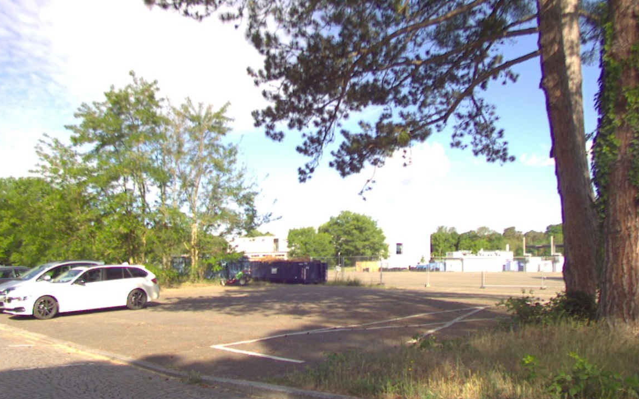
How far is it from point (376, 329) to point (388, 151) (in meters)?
4.46

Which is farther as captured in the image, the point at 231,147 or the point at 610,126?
the point at 231,147

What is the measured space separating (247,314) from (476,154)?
8532 millimetres

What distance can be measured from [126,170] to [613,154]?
1982 centimetres

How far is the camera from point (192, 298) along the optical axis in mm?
20883

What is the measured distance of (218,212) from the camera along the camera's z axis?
104ft

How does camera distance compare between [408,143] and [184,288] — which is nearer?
[408,143]

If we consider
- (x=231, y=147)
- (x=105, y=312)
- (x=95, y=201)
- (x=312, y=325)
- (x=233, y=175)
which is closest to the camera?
(x=312, y=325)

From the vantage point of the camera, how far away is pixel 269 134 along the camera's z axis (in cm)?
1405

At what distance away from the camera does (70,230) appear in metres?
26.0

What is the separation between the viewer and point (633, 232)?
9392 millimetres

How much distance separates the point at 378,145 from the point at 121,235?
16.3 metres

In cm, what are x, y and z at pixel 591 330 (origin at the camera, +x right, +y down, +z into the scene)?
(450, 212, 931)

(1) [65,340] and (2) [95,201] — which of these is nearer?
(1) [65,340]

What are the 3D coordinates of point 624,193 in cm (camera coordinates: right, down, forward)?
(500, -7, 946)

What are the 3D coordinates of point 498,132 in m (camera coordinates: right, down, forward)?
(5.15, -1.86, 16.55)

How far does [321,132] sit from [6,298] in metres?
9.80

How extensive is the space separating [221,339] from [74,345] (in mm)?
2828

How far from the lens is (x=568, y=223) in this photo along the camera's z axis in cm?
1093

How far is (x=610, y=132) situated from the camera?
9627mm

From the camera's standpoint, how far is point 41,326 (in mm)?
13361

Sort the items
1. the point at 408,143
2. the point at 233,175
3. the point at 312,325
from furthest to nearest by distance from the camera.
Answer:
the point at 233,175 → the point at 408,143 → the point at 312,325

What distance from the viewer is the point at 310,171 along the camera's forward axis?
14.5 metres
